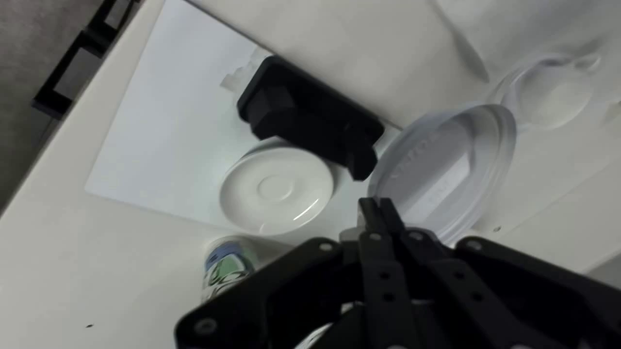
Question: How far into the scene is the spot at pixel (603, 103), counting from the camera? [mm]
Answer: 431 millimeters

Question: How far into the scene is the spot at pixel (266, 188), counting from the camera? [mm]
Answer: 371 millimeters

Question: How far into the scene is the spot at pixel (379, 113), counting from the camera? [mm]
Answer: 360 millimeters

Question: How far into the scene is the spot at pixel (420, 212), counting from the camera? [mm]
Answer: 214 millimeters

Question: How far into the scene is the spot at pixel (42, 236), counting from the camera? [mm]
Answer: 353 millimeters

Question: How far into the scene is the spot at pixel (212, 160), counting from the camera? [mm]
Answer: 341 millimeters

